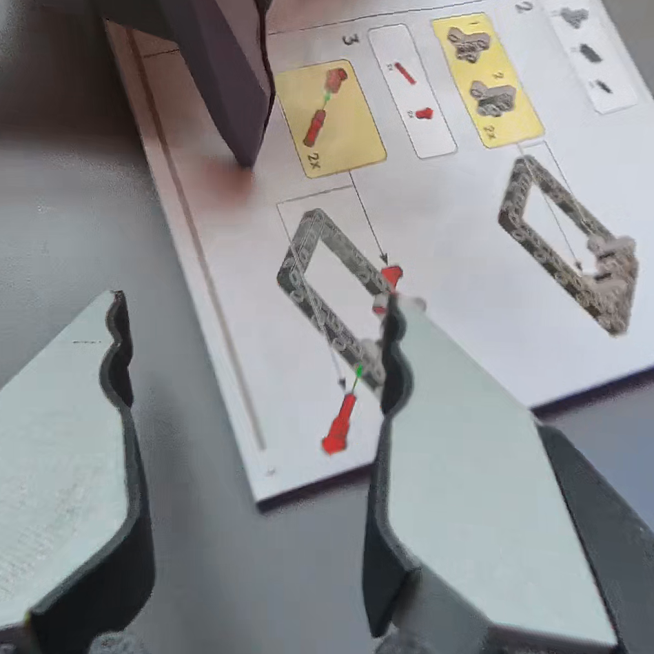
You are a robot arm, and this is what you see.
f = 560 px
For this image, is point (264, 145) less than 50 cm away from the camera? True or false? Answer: True
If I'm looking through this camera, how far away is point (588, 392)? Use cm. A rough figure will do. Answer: About 20 cm.
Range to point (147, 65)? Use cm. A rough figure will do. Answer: 19 cm from the camera.
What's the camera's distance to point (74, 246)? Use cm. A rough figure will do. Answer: 17 cm from the camera.
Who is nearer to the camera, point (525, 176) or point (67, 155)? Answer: The nearer one is point (67, 155).
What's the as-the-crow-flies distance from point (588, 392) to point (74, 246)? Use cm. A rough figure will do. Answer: My estimate is 18 cm.
